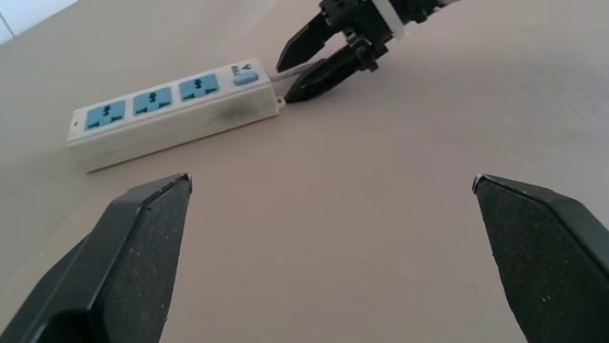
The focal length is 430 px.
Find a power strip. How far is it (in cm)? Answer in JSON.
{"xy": [123, 128], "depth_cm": 35.2}
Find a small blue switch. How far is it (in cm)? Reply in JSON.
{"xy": [248, 77], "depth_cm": 37.0}
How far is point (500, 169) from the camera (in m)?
0.293
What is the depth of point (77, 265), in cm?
6.4
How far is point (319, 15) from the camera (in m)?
0.378
